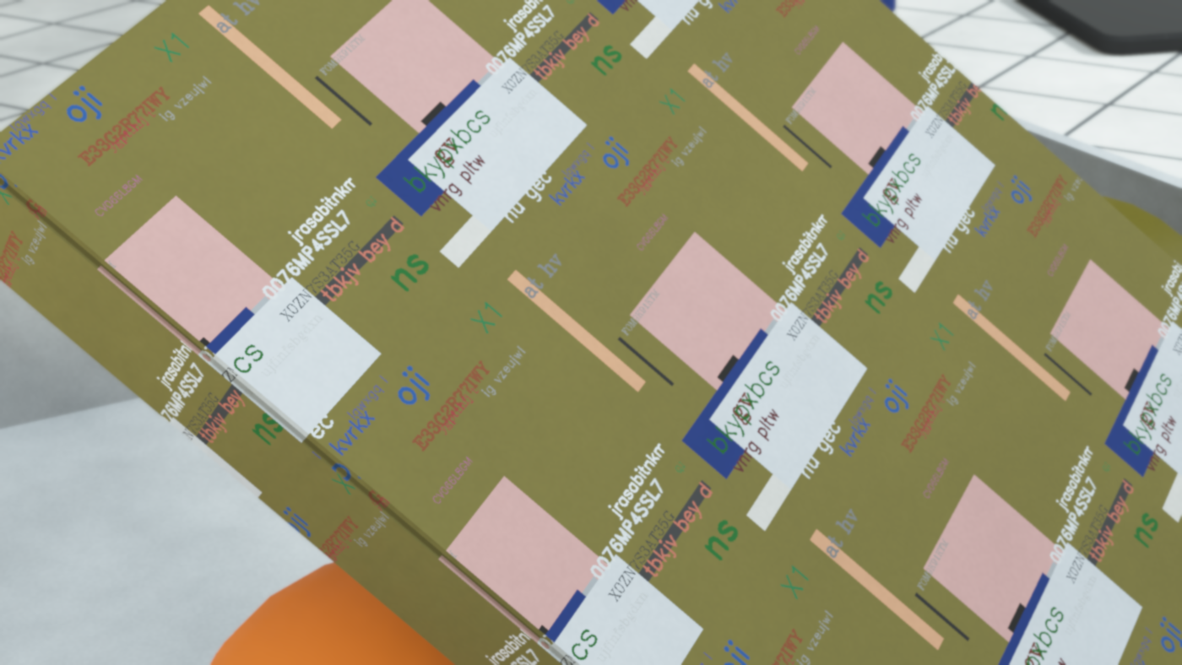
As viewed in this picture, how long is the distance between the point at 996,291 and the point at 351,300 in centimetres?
10.9

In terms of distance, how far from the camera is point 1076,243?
0.311m

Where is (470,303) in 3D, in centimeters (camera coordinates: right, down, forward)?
(-1.6, -0.4, 25.0)

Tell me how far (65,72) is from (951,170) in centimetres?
58.9

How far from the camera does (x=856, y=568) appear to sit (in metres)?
0.258

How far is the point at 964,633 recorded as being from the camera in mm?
262

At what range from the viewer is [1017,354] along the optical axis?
0.293 metres

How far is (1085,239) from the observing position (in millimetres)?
313

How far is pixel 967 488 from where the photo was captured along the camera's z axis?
0.275 metres

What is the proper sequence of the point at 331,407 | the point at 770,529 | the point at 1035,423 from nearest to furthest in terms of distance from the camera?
1. the point at 331,407
2. the point at 770,529
3. the point at 1035,423

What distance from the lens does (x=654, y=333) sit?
26.2cm

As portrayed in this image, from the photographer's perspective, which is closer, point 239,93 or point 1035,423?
point 239,93

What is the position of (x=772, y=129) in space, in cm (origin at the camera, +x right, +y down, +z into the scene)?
(2.8, -3.1, 29.1)

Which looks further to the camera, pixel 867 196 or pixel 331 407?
pixel 867 196

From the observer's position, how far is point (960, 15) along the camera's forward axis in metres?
0.864

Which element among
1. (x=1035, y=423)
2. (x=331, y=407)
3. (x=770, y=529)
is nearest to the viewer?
(x=331, y=407)

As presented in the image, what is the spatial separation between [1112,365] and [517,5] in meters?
0.110

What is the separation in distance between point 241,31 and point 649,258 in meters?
0.064

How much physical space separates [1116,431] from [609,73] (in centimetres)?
9.6

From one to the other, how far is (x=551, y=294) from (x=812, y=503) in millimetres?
46

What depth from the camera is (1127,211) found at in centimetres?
36.1

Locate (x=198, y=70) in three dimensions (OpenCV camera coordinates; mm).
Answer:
(-51, -34, 248)
